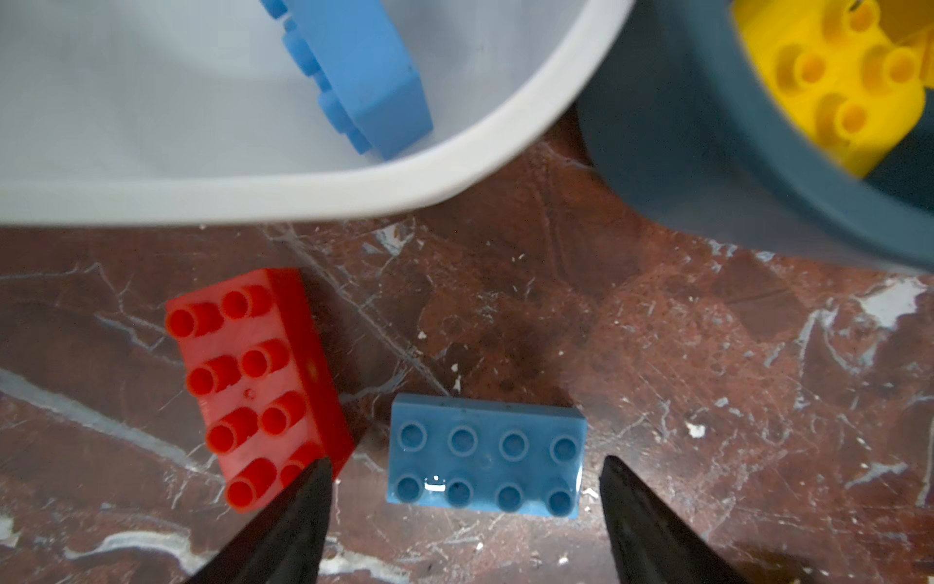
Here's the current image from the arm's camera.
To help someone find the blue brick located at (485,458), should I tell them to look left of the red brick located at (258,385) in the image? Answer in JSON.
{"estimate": "no"}
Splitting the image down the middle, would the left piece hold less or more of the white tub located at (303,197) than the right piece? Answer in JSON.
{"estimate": "more"}
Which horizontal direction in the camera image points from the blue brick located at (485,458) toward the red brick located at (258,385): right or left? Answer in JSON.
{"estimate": "left"}
